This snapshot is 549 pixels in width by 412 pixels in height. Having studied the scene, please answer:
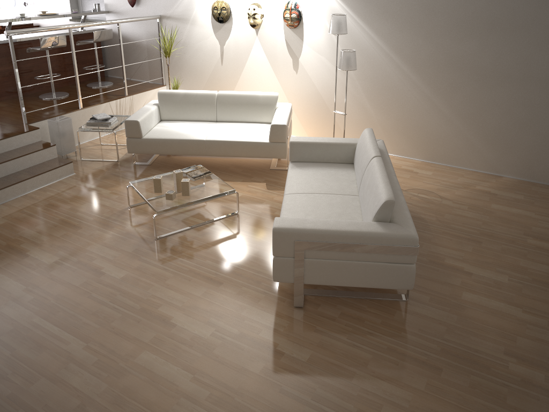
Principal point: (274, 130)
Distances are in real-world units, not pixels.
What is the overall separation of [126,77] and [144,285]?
16.3 ft

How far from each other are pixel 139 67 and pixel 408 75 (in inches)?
167

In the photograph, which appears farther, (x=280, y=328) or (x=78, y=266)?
(x=78, y=266)

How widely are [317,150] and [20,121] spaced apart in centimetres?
352

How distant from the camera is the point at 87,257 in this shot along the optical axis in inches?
143

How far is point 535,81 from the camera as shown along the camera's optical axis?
183 inches

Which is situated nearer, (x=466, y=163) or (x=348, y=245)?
(x=348, y=245)

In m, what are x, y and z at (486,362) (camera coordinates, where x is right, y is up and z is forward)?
(1.19, -1.30, 2.64)

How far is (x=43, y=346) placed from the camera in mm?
2758

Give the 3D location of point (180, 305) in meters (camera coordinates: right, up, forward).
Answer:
(-0.62, -1.15, 3.10)

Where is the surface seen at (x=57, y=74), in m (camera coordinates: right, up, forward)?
(-3.25, 0.84, 7.02)

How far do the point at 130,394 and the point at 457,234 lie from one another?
9.10ft

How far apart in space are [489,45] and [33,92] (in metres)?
5.99

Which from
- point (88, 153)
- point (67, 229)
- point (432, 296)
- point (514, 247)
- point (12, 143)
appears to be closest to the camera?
point (432, 296)

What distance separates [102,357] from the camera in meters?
2.69

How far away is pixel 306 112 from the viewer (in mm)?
6090

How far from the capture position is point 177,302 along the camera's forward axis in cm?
313

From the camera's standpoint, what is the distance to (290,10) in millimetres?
5726

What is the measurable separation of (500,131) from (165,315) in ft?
12.5

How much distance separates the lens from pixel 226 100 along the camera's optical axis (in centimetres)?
557

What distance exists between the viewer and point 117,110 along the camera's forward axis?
6.48m

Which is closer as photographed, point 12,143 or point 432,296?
point 432,296

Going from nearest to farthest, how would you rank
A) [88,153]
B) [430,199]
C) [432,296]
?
[432,296], [430,199], [88,153]
